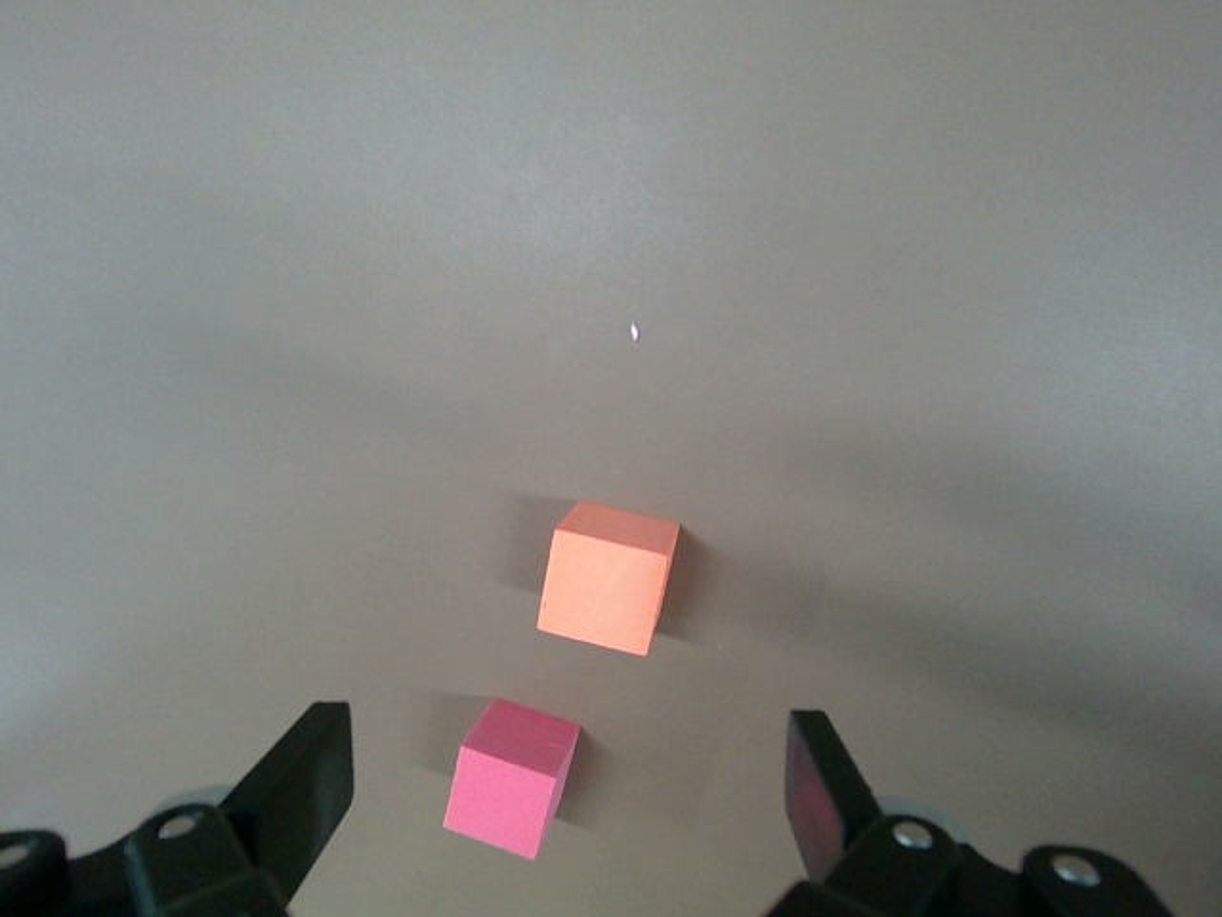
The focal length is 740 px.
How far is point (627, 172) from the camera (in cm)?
40.3
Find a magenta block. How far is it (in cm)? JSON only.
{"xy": [510, 776], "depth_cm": 43.4}
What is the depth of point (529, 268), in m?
0.424
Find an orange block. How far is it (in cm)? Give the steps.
Location: (606, 575)
Edges: (590, 642), (622, 510)
Apparent size = √((622 - 590)² + (642 - 510)²) = 136 px
True size ≈ 7.8 cm
Distance from the camera = focal length × true size / apparent size = 740 × 7.8 / 136 = 42.4 cm
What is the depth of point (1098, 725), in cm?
42.1
